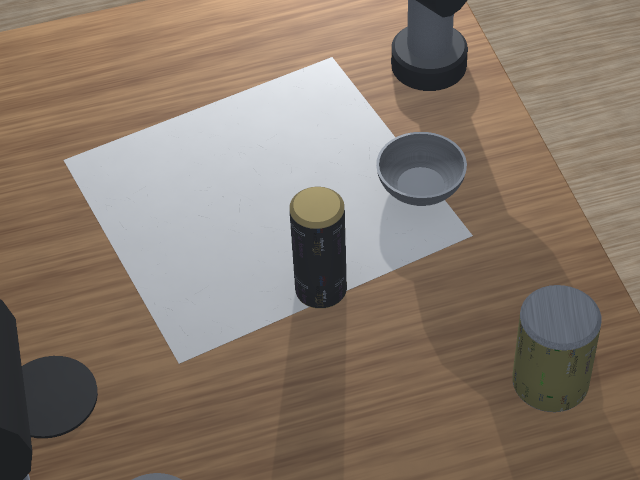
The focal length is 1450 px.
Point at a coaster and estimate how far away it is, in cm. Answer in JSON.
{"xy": [58, 395], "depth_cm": 141.2}
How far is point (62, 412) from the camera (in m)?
1.399
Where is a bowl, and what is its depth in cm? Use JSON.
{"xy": [421, 168], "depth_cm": 158.9}
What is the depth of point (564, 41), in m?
3.079
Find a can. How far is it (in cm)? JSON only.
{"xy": [318, 246], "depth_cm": 139.4}
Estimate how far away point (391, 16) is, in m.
1.757
